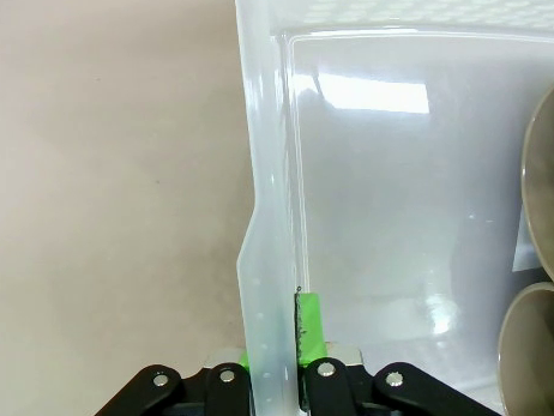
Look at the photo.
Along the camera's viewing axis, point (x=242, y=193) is 19.0 cm out.
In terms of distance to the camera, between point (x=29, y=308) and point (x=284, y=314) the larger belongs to point (x=29, y=308).
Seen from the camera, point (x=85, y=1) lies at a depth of 16.5 cm.
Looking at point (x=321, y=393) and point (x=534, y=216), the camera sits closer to point (x=321, y=393).
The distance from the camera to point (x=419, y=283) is 18.9 cm.
